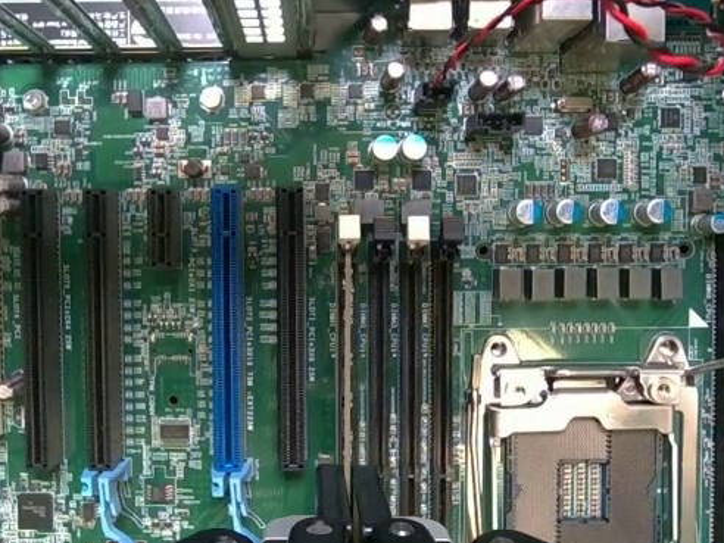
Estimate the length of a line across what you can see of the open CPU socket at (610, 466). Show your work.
Physical size ≈ 7.6 cm
Edge pixels: (467, 466), (696, 466)
Apparent size = 696 - 467 = 229 px
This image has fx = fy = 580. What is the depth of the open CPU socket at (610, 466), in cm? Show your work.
Distance = focal length · physical size / apparent size = 580 · 7.6 / 229 = 19.2 cm
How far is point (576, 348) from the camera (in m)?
0.19
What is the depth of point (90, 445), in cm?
19.0
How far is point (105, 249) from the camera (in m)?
0.19
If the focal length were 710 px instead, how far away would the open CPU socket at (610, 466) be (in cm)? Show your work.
Distance = focal length · physical size / apparent size = 710 · 7.6 / 229 = 23.6 cm
